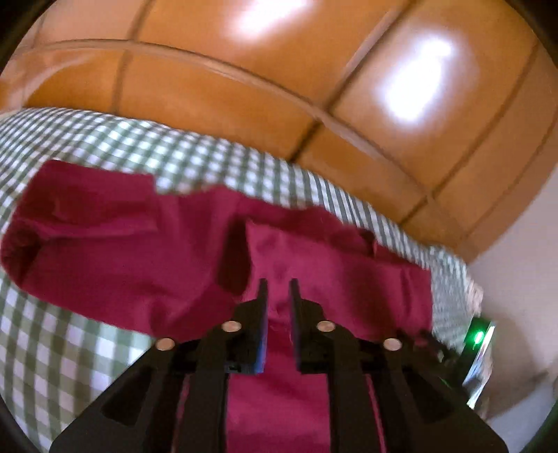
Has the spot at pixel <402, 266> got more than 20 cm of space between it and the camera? yes
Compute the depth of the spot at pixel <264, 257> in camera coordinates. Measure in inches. 8.7 in.
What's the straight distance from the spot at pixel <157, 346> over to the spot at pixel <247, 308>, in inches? 1.7 in
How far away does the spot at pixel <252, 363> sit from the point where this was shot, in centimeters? I'd estimate 6.4 cm.
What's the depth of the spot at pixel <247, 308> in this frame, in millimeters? It's roughly 92 mm from the lens.
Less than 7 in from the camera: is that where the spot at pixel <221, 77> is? no
